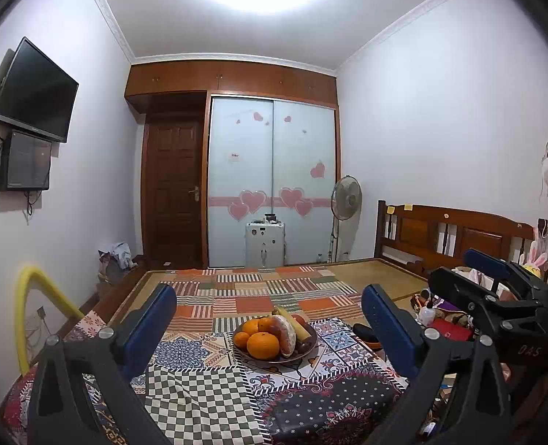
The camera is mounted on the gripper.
Input: camera distance: the spot at pixel (461, 234) less than the pale pink-streaked fruit at (285, 333)? Reply YES or NO.
Output: NO
Input: How far away does the dark bowl at (307, 350) sit from the point where this was shot? In metres, please.
Output: about 0.42 m
Input: What is the distance between the camera and the patchwork cover at (261, 285)? In metres, please.
Output: about 1.31 m
Input: Estimate the camera's range to the spot at pixel (106, 112). In metres, please.
Output: about 1.53 m
Input: camera to the patchwork tablecloth at (203, 391) distance pls
In metres, please.
Output: about 0.31 m
